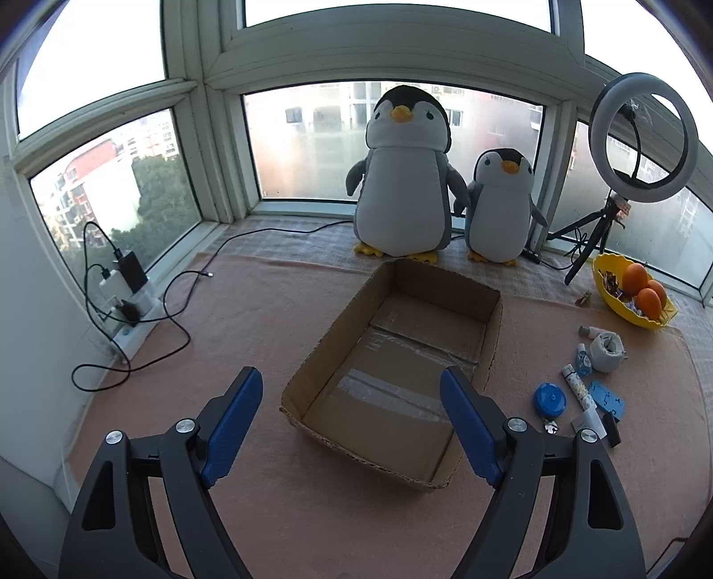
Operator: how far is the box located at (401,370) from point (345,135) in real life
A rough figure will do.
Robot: approx. 0.47 meters
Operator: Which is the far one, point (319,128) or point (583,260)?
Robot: point (319,128)
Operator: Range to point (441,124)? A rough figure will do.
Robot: approx. 0.36 meters
